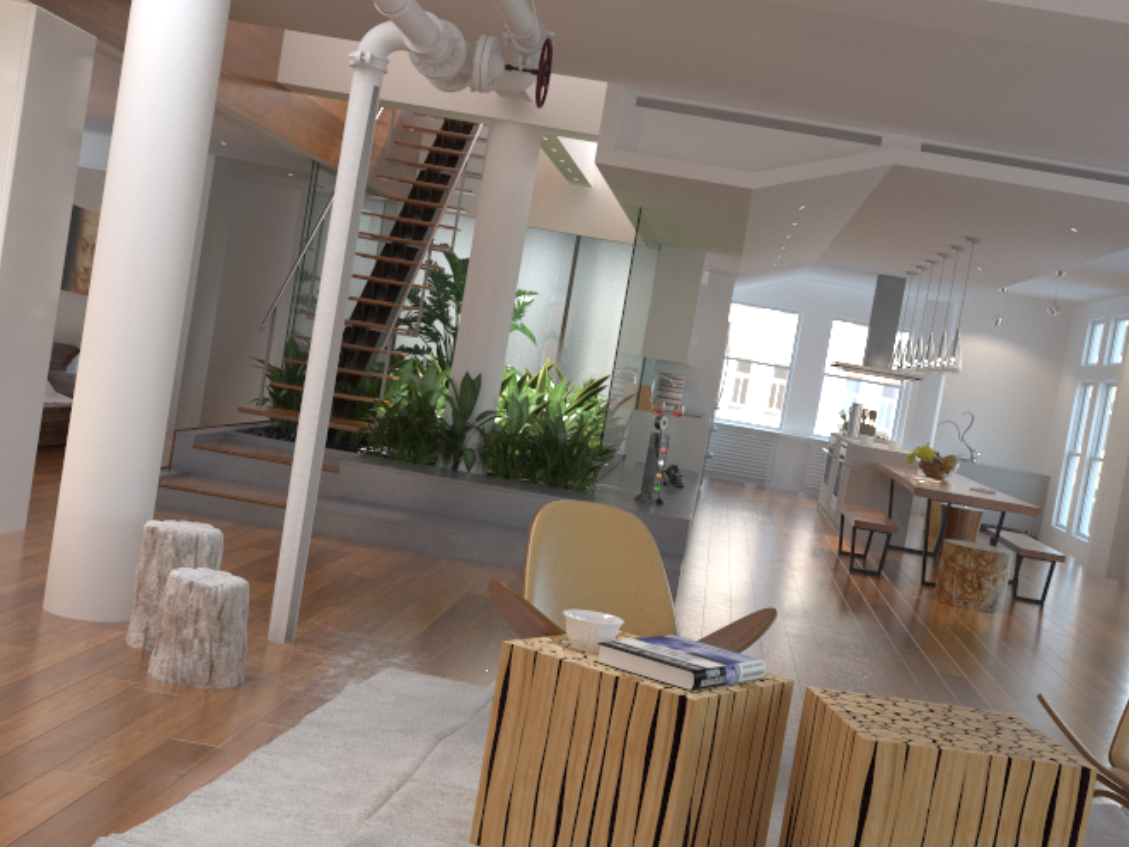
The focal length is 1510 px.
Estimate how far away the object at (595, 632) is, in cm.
373.0
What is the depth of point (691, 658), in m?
3.62
